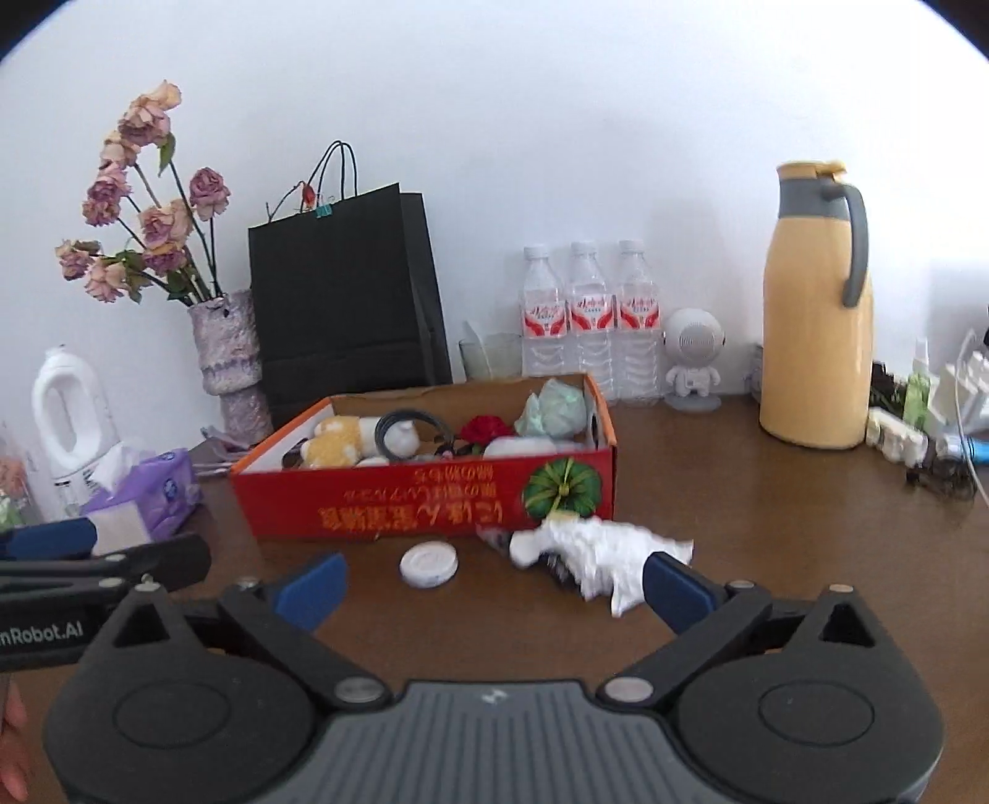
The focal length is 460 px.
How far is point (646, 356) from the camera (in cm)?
58.1
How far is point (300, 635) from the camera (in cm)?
6.8
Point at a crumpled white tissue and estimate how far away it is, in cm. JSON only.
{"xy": [594, 547], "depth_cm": 27.5}
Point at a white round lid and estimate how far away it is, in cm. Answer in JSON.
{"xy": [428, 563], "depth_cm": 32.0}
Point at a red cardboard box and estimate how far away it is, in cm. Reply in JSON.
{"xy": [426, 495], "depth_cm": 34.3}
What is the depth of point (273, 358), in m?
0.591
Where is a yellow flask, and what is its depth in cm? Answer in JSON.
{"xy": [816, 322], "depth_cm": 37.6}
